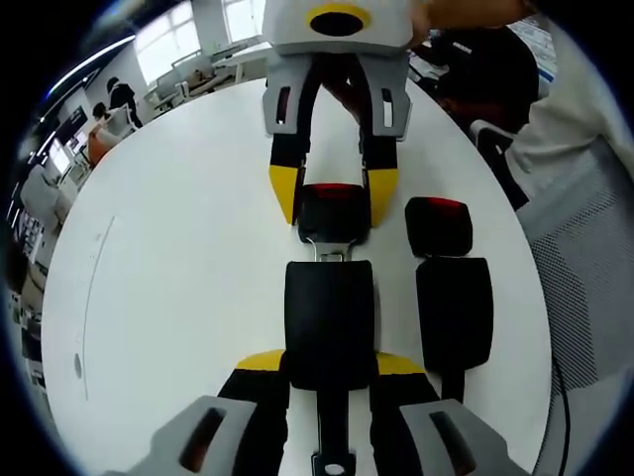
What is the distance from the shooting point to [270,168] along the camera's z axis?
13.7 cm

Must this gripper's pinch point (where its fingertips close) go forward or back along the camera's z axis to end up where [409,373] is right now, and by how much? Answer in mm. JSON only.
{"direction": "back", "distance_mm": 36}

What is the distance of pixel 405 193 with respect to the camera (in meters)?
0.184

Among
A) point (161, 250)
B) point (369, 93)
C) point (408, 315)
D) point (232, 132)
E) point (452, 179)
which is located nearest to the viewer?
point (369, 93)

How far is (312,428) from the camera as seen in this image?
0.337 feet

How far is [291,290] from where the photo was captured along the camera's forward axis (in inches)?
4.44

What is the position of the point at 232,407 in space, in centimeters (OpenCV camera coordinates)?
(-3.2, 5.4, 5.3)

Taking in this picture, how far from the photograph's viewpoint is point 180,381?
0.113 meters

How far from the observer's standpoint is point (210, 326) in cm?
13.5

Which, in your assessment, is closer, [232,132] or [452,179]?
[452,179]

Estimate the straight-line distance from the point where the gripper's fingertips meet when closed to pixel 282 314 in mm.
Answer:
43

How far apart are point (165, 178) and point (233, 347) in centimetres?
24.8

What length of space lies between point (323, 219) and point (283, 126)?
7.3 cm

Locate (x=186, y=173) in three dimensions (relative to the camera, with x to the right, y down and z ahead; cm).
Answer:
(-18.1, -10.3, 21.7)

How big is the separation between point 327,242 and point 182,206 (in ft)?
0.556

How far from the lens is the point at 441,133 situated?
0.797 feet

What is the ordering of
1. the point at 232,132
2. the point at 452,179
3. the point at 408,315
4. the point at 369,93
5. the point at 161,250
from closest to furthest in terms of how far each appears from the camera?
the point at 369,93
the point at 408,315
the point at 161,250
the point at 452,179
the point at 232,132

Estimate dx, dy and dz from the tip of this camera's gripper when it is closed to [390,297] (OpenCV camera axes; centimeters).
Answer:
(4.4, -2.6, 2.7)

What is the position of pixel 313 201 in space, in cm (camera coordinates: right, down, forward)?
(-0.8, -3.6, 14.9)

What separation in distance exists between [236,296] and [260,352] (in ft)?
0.151

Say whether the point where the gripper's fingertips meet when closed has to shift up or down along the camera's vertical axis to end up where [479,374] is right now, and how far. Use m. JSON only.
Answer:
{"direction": "down", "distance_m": 0.037}

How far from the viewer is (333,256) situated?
150 mm

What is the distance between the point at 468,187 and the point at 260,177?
0.757ft

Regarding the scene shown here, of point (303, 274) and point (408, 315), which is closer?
point (303, 274)

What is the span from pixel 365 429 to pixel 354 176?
0.707 ft

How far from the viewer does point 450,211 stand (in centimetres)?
13.4
